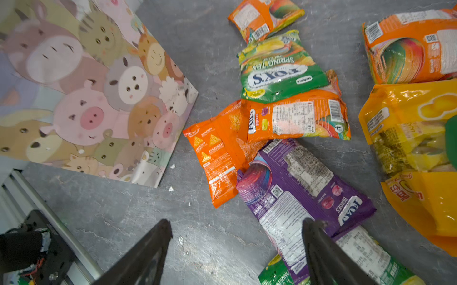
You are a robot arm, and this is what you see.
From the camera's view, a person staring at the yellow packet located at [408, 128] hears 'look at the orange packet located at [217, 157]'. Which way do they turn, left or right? Left.
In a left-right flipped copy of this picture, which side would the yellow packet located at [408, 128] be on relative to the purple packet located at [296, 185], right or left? Left.
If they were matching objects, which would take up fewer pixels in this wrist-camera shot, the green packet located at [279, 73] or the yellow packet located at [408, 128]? The green packet.
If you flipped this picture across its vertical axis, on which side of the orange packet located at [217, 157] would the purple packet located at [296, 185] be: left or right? Left.
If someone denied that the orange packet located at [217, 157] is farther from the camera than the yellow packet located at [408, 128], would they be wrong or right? Wrong.
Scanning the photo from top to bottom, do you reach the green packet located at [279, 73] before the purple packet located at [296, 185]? Yes.
